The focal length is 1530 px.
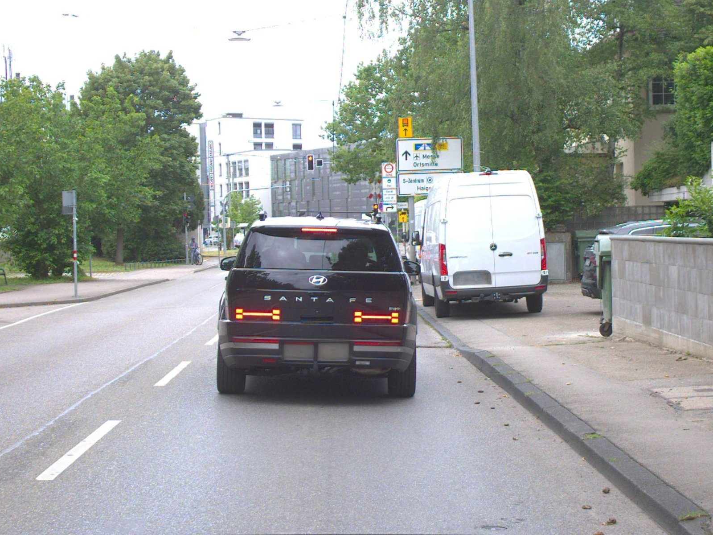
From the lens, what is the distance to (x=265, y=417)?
12931 mm

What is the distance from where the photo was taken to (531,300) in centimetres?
2874

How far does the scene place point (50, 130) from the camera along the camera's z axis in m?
45.4

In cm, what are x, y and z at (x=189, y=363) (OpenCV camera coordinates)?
(-196, 112, 1793)

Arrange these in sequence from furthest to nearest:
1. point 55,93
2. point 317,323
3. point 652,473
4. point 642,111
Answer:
1. point 55,93
2. point 642,111
3. point 317,323
4. point 652,473

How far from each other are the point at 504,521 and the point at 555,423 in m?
4.09

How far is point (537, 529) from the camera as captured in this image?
8.24 metres

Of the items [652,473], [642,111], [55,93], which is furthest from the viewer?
[55,93]

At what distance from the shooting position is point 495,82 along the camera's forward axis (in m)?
42.2

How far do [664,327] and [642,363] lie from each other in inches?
86.9

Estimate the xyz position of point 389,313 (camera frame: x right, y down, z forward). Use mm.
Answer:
(285, 399, 13371)

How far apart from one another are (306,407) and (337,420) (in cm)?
80

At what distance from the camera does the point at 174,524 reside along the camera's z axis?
8132 millimetres

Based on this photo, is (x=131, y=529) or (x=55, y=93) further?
(x=55, y=93)

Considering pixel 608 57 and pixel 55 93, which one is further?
pixel 55 93

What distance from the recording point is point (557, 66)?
3989cm

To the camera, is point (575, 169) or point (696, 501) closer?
point (696, 501)

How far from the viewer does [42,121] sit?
45563 mm

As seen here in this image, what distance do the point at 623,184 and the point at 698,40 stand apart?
5.00 meters

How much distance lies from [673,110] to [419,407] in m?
34.2

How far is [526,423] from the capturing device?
1271 centimetres

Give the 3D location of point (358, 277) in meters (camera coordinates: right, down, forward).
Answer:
(0.01, 0.09, 13.35)

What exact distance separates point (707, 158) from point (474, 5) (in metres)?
9.05
